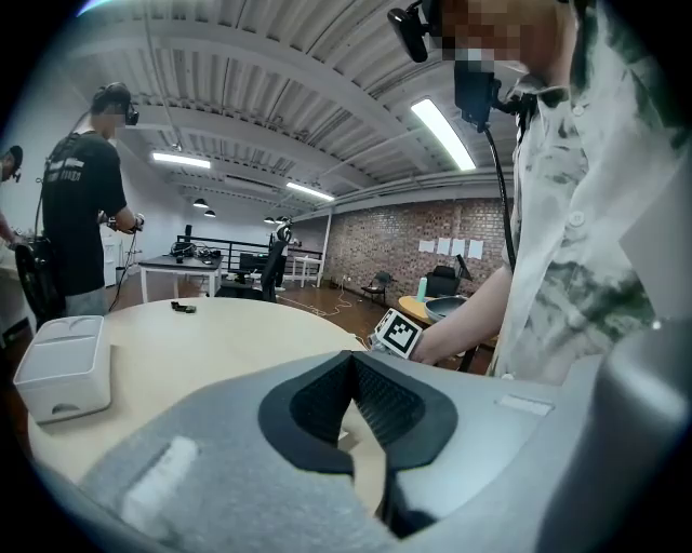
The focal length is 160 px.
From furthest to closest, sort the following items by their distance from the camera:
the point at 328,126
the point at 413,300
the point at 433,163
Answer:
the point at 433,163, the point at 328,126, the point at 413,300

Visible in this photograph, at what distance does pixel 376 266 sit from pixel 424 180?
2.049 metres

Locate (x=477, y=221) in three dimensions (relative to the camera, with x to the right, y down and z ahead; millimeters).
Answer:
(2048, -812, 2121)

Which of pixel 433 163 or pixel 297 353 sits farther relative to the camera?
pixel 433 163

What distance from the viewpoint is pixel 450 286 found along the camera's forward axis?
2.121 meters

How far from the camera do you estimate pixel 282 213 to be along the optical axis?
501.3cm

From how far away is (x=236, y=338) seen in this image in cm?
44.2

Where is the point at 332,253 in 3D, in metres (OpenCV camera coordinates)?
(-0.484, -0.641, 5.178)

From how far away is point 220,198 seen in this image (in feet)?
13.043

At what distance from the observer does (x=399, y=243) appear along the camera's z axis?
3.295 m

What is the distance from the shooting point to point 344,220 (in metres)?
4.781

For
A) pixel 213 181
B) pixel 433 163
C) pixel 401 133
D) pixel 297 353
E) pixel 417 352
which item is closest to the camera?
pixel 417 352

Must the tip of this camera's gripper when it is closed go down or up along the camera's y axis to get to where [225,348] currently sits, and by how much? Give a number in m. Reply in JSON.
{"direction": "down", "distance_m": 0.164}

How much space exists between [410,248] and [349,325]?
74.43 inches

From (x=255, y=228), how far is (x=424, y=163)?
4.835 meters

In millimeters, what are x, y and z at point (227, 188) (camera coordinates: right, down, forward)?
(-3679, -2608, 4016)

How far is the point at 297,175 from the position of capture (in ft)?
12.723

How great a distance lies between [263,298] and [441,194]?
10.518ft

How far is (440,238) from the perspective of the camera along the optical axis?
2.615 m

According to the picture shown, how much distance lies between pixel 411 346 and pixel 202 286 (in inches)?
151.05

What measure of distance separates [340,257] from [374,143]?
3.184m

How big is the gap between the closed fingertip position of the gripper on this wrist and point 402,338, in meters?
0.199

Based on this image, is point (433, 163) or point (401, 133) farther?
point (433, 163)

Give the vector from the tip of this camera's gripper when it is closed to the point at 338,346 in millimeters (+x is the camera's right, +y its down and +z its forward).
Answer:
(-38, 199, 423)

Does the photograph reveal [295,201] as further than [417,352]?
Yes

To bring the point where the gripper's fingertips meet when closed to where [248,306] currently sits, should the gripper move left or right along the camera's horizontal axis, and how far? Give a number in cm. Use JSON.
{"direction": "left", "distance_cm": 48.2}

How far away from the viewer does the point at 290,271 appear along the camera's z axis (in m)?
4.626
